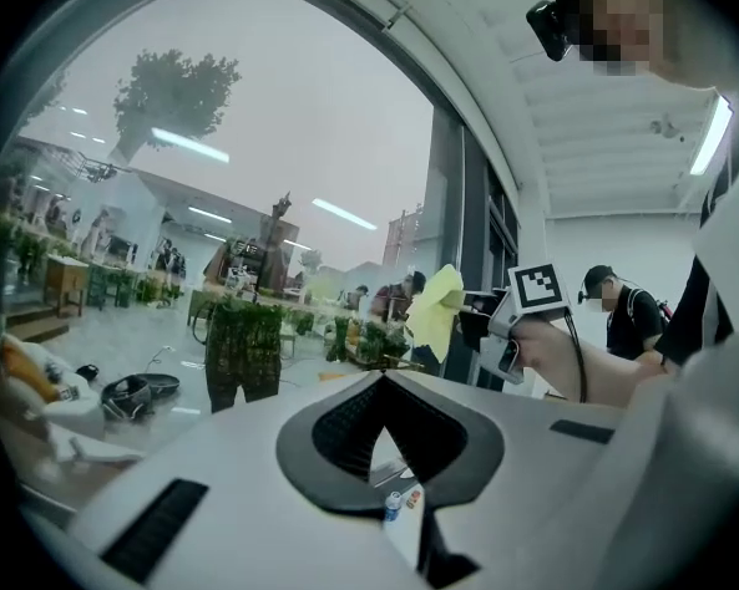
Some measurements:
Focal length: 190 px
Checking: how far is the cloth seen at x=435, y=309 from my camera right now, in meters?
Estimated at 0.300 m.

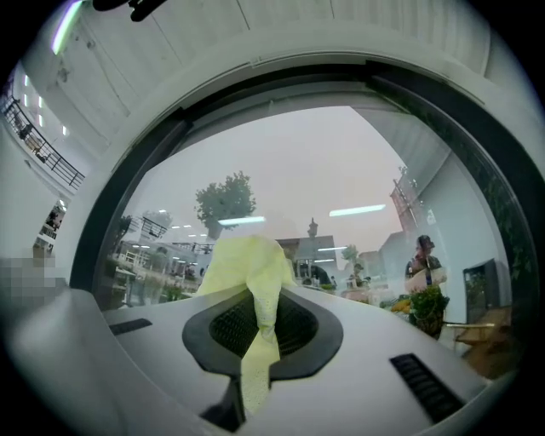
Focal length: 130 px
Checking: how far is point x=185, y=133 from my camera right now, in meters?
Estimated at 0.922 m.

